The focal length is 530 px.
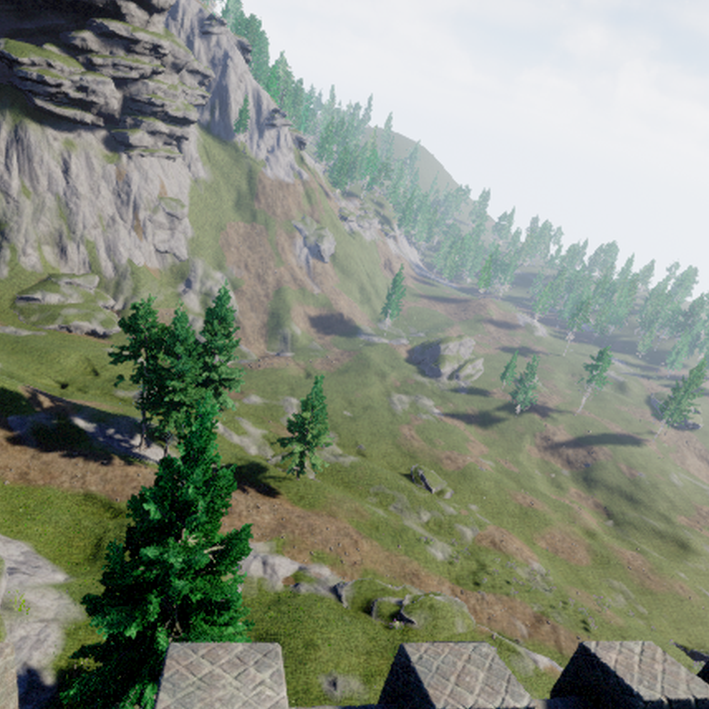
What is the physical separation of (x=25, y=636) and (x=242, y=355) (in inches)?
2363

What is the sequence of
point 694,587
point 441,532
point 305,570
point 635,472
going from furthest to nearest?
point 635,472 → point 694,587 → point 441,532 → point 305,570

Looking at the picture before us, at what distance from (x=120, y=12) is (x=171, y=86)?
1157 cm

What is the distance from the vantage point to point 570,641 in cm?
3785

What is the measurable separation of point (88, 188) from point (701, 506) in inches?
3715

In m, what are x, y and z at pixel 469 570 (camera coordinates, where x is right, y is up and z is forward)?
(9.58, -17.82, 42.39)

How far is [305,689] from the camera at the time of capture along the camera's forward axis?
938 inches

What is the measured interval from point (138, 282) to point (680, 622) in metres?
75.8

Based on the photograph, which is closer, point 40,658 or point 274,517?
point 40,658

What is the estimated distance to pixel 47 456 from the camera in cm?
3780

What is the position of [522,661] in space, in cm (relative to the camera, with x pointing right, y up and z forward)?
(963, -1751, 2902)

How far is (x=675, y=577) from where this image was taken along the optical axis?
53013 millimetres

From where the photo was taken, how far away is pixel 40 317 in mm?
64723

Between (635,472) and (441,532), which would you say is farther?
(635,472)

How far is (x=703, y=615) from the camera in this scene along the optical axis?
1920 inches

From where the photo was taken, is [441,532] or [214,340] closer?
[214,340]

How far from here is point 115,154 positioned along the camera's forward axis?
78696 millimetres

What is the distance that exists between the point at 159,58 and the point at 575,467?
83934 millimetres

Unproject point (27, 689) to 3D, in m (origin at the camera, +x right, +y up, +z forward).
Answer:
(-11.68, -12.13, 19.49)

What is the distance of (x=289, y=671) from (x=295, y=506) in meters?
19.4

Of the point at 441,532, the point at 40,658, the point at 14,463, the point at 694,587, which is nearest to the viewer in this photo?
the point at 40,658

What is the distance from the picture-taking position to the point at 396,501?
5122cm

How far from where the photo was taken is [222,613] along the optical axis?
14.7m
